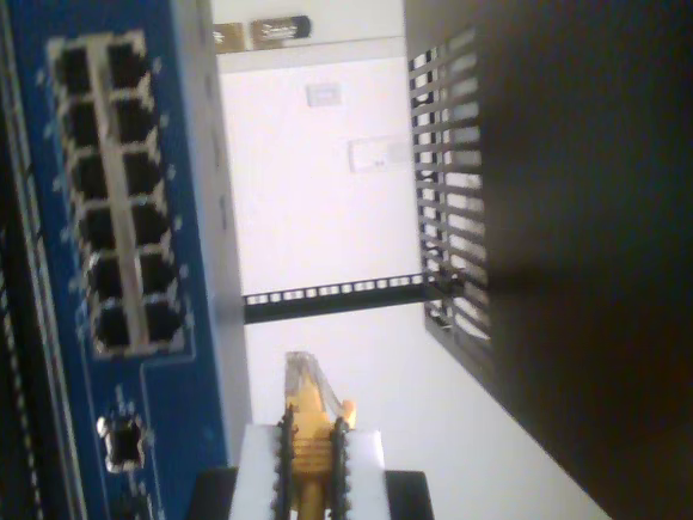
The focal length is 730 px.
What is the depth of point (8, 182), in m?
0.192
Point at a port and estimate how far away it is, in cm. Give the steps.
Pixel: (128, 68)
Endpoints: (124, 43), (131, 88)
Apparent size = √((131 - 124)² + (88 - 43)²) = 46 px
Physical size ≈ 1.2 cm
Distance from the camera = focal length · physical size / apparent size = 730 · 1.2 / 46 = 19.0 cm
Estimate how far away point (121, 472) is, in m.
0.218
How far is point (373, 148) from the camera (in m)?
3.543
